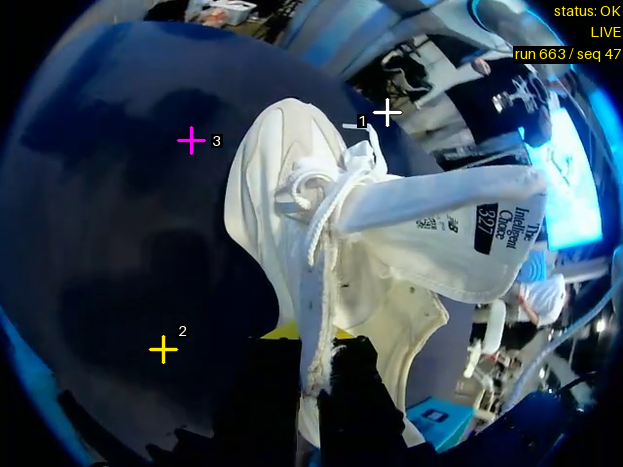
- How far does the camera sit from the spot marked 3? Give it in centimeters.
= 19.3
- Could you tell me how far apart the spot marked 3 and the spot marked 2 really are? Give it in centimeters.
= 23.4
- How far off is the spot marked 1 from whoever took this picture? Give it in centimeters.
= 185.3
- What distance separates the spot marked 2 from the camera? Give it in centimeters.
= 14.8
